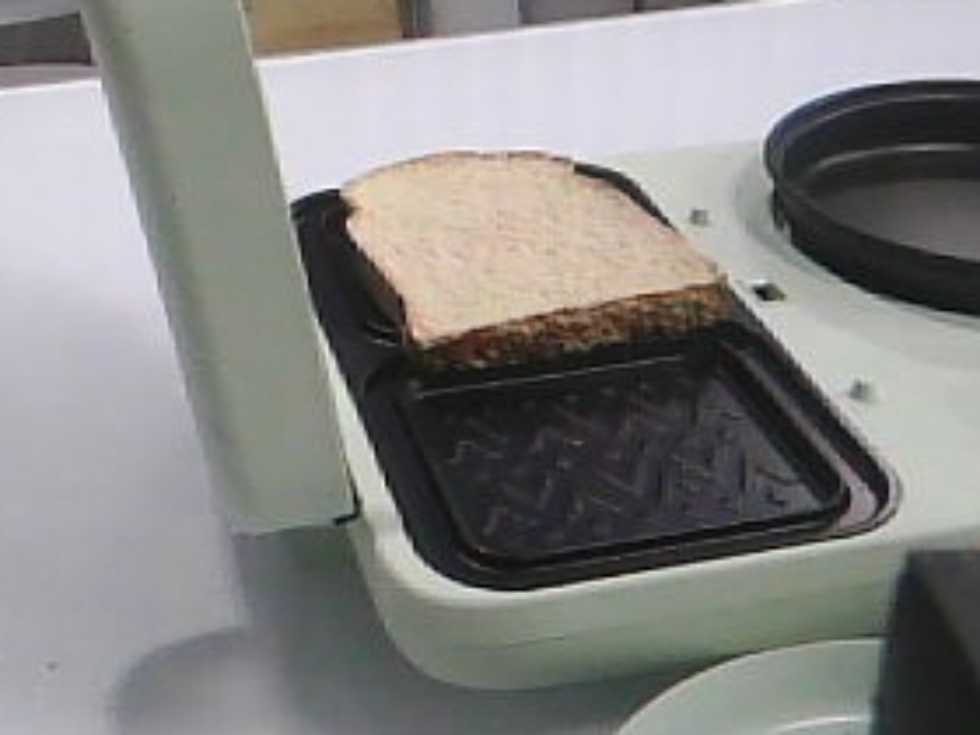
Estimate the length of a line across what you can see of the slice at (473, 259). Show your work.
Actual size ≈ 10.5 cm
Endpoints: (368, 280), (663, 223)
Apparent size = √((663 − 368)² + (280 − 223)²) = 300 px
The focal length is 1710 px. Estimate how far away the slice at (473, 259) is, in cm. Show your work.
Distance = focal length × actual size / apparent size = 1710 × 10.5 / 300 = 59.9 cm
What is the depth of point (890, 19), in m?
0.990
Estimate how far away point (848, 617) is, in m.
0.461
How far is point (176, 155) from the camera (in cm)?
34.3
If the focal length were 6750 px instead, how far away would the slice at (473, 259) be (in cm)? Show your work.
Distance = focal length × actual size / apparent size = 6750 × 10.5 / 300 = 236.2 cm
